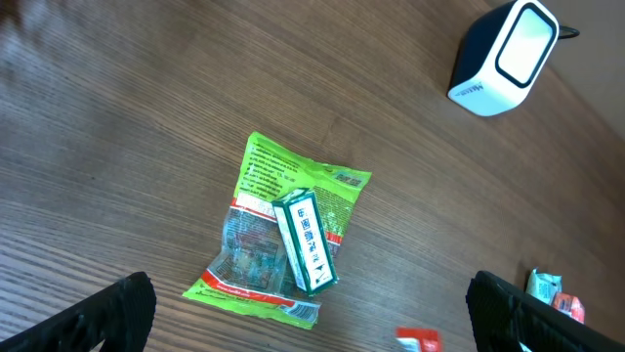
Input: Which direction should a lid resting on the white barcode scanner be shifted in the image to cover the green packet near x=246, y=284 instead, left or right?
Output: left
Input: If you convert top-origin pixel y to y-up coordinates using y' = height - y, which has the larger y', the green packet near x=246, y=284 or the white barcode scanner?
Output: the white barcode scanner
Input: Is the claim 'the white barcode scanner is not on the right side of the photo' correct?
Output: no
